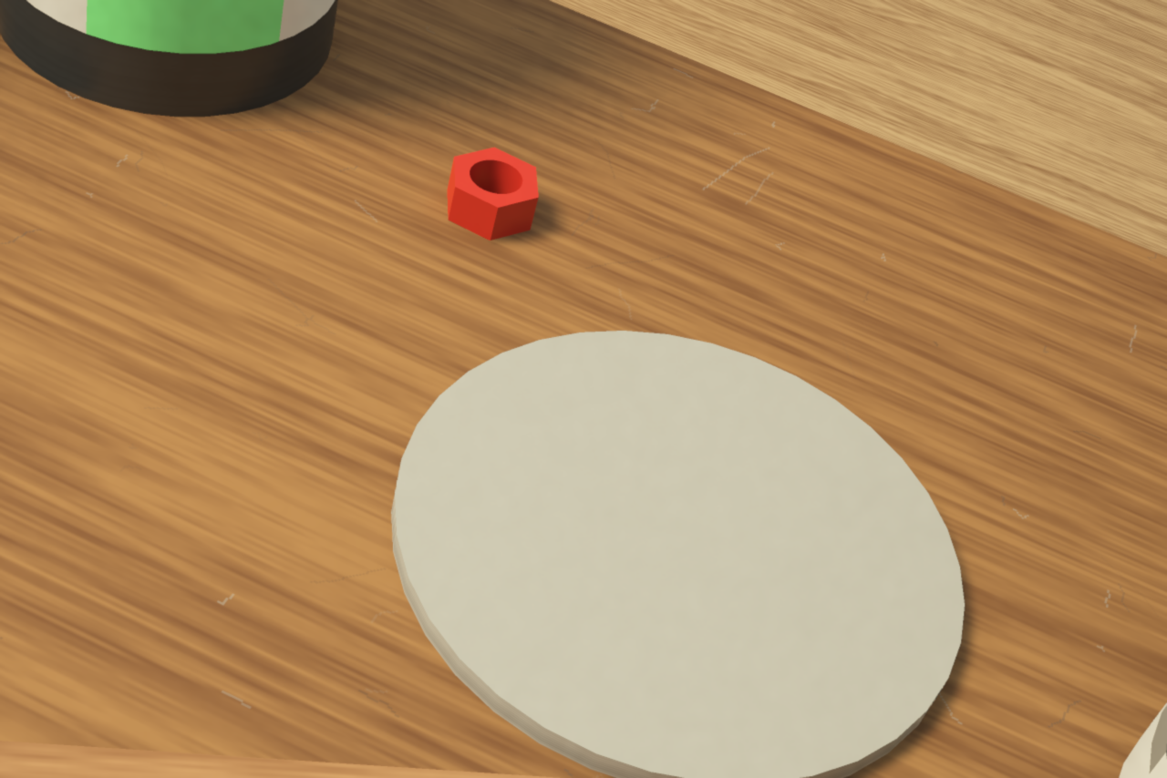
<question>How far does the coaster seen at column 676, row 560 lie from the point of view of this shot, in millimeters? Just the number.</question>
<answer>288</answer>
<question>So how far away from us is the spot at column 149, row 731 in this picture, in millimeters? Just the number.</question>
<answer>250</answer>
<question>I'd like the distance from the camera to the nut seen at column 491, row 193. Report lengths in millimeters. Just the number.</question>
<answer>338</answer>
